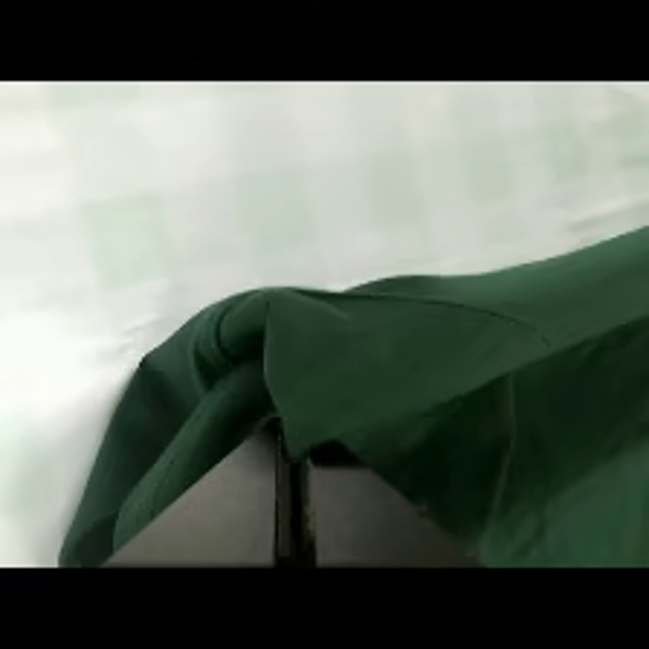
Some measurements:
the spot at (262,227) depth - 33 cm
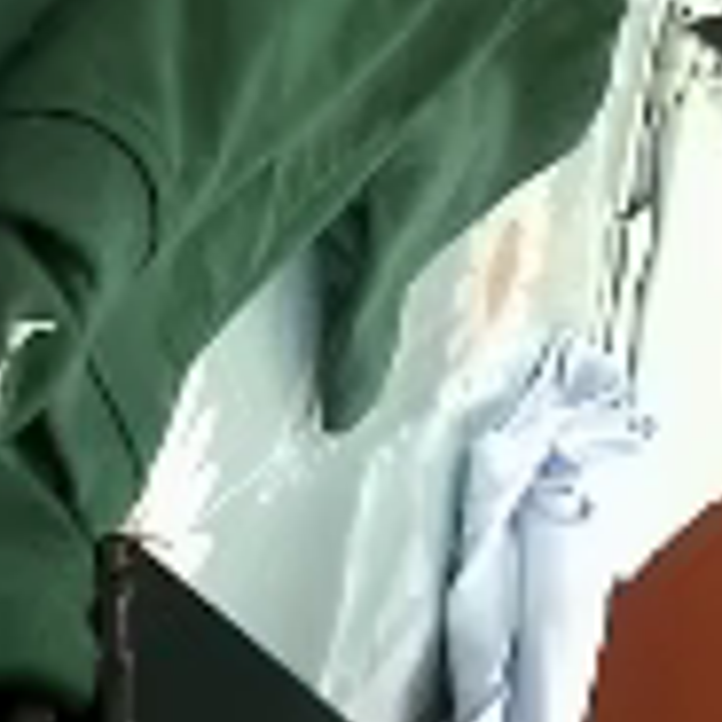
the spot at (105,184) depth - 27 cm
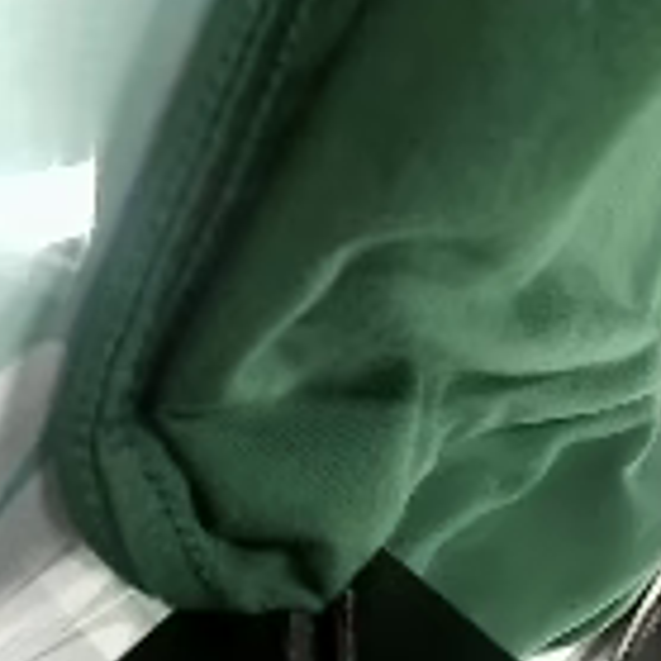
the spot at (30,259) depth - 11 cm
